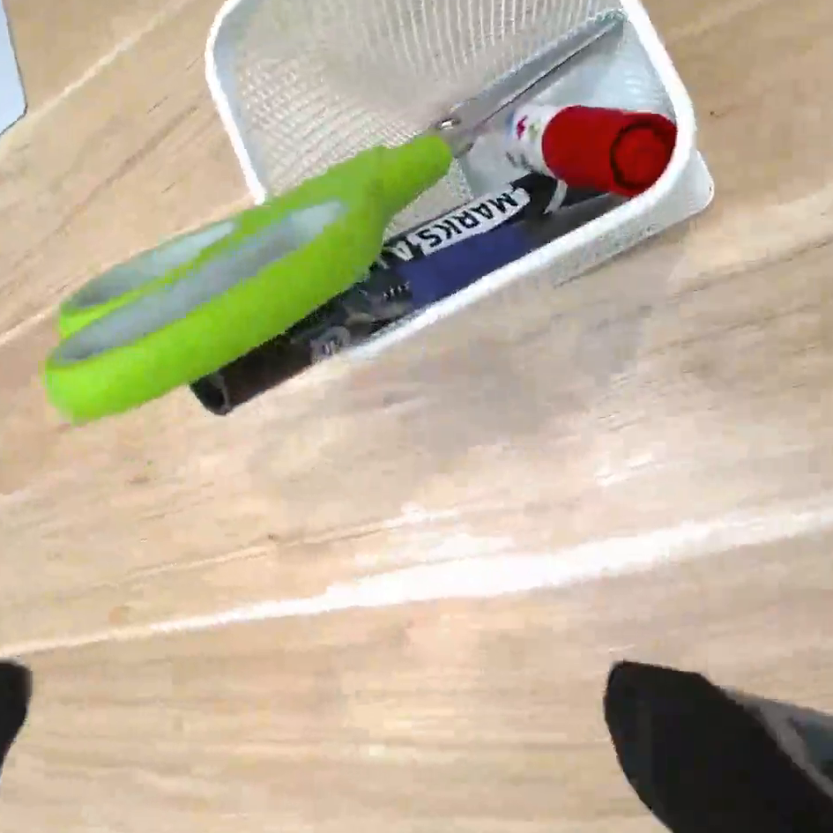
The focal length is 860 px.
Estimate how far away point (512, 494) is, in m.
0.300
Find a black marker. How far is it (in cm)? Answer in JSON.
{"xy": [418, 267], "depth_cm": 19.2}
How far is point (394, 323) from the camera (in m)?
0.189
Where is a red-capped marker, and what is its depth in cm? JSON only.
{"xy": [591, 148], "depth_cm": 17.3}
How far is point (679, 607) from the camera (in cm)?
27.2
